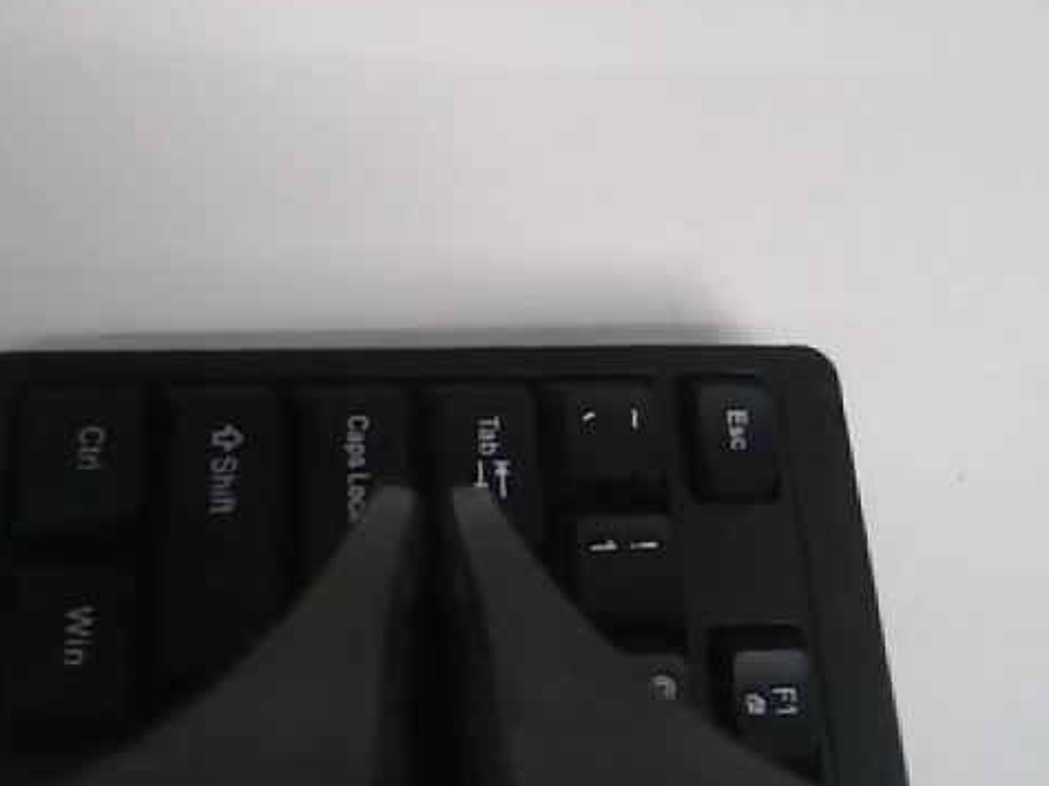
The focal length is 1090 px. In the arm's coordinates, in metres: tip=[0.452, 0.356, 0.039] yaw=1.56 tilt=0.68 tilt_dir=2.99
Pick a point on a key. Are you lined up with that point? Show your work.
Key: pixel (224, 583)
Going straight down, the gripper lands at: (380, 639)
Error right in the picture: about -0.024 m
Error up in the picture: about 0.007 m
Picture right, in the arm's axes = (cos(yaw), sin(yaw)) = (cos(1.56), sin(1.56)) = (0.011, 1.000)
Picture up, in the arm's axes = (-sin(yaw), cos(yaw)) = (-1.000, 0.011)
Move = error right * picture right + error up * picture up = -0.024 * (0.011, 1.000) + 0.007 * (-1.000, 0.011) = (-0.007, -0.024) m
Target = tip + move = (0.452, 0.356) + (-0.007, -0.024) = (0.445, 0.332) m
Distance to move = sqrt((-0.007)^2 + (-0.024)^2) = 0.025 m
Lined up (within 0.02 m)? 0.025 >= 0.02, so no
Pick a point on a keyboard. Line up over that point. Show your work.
Keyboard: pixel (116, 516)
Going straight down, the gripper lands at: (380, 639)
Error right in the picture: about -0.039 m
Error up in the picture: about 0.015 m
Picture right, in the arm's axes = (cos(yaw), sin(yaw)) = (cos(1.56), sin(1.56)) = (0.011, 1.000)
Picture up, in the arm's axes = (-sin(yaw), cos(yaw)) = (-1.000, 0.011)
Move = error right * picture right + error up * picture up = -0.039 * (0.011, 1.000) + 0.015 * (-1.000, 0.011) = (-0.015, -0.039) m
Target = tip + move = (0.452, 0.356) + (-0.015, -0.039) = (0.437, 0.317) m
Distance to move = sqrt((-0.015)^2 + (-0.039)^2) = 0.042 m
Lined up before moving (within 0.02 m)? 0.042 >= 0.02, so no
